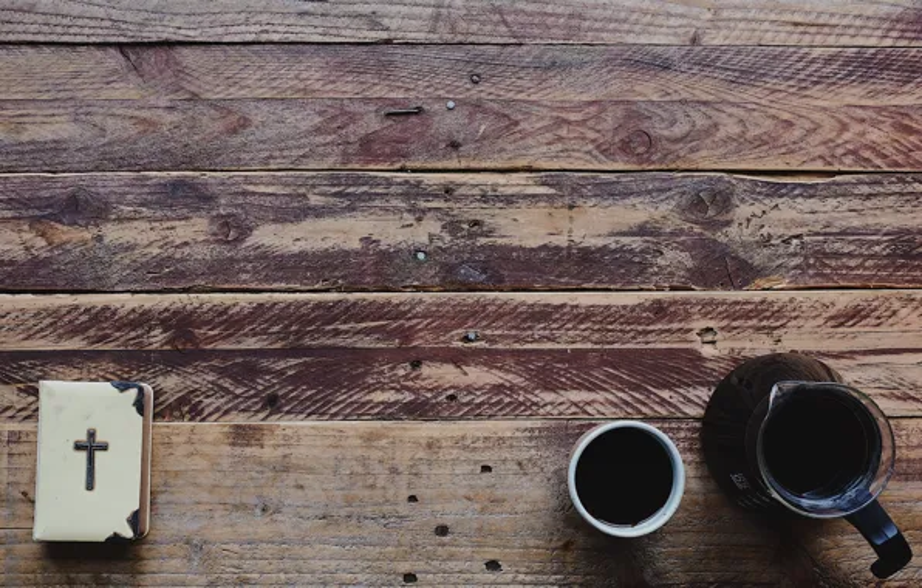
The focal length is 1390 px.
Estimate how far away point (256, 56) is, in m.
1.075
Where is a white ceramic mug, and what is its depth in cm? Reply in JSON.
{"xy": [630, 480], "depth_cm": 101.6}
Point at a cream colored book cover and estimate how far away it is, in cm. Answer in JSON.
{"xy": [93, 461], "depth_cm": 103.3}
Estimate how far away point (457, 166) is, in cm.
107.4
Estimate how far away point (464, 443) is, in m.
1.058
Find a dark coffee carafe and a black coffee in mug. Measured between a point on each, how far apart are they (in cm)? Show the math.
Dark coffee carafe: pixel (805, 447), depth: about 99.9 cm
Black coffee in mug: pixel (625, 477), depth: about 101.6 cm
Offset across the image: about 12.9 cm
Depth offset = 101.6 - 99.9 = 1.7 cm
Total distance = sqrt(offset across the image^2 + depth offset^2) = sqrt(12.9^2 + 1.7^2) = 13.0 cm
